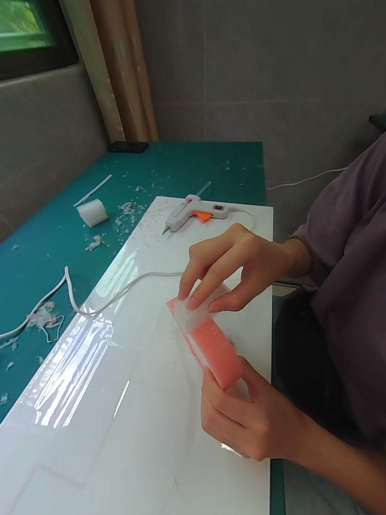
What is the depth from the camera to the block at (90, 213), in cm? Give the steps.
Edges: (81, 218), (104, 207)
Real size across the line of sight ≈ 6.2 cm
Size in the image = √((104 − 81)² + (218 − 207)²) = 25 px
Focal length ≈ 200 px
Distance from the camera = focal length × real size / size in the image = 200 × 6.2 / 25 = 49.6 cm
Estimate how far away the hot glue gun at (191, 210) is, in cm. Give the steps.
Edges: (165, 224), (228, 207)
Real size across the line of sight ≈ 15.1 cm
Size in the image = √((228 − 165)² + (224 − 207)²) = 65 px
Distance from the camera = focal length × real size / size in the image = 200 × 15.1 / 65 = 46.5 cm
